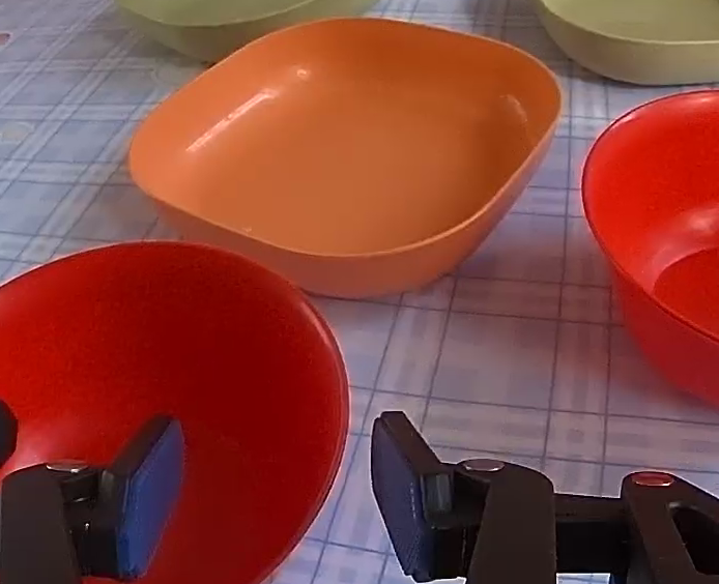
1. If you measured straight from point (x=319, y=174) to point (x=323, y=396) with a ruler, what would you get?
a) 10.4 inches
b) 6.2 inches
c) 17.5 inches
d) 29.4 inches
b)
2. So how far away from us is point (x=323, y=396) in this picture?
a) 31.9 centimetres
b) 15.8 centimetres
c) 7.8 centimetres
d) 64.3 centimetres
b)
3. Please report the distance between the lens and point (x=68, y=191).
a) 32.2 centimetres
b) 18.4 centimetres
a)
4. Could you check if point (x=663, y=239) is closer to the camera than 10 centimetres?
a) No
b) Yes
a)
